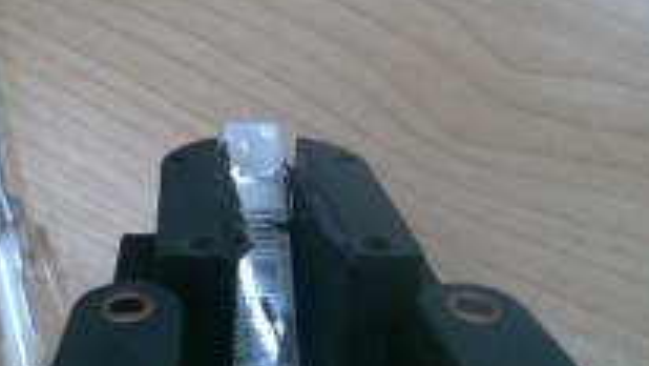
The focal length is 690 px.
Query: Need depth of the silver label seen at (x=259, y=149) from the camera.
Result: 10.9 cm
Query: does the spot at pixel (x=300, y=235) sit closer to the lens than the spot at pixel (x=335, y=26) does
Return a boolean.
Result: True
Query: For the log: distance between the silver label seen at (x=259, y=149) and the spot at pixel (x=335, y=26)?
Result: 6.7 cm
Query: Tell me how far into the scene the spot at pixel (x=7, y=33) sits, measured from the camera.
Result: 15.7 cm
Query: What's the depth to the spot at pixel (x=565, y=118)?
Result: 15.7 cm
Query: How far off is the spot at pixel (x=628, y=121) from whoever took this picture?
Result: 15.7 cm
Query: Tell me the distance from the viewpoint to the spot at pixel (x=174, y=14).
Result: 16.4 cm
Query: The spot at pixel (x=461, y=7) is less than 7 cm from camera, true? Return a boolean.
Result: False
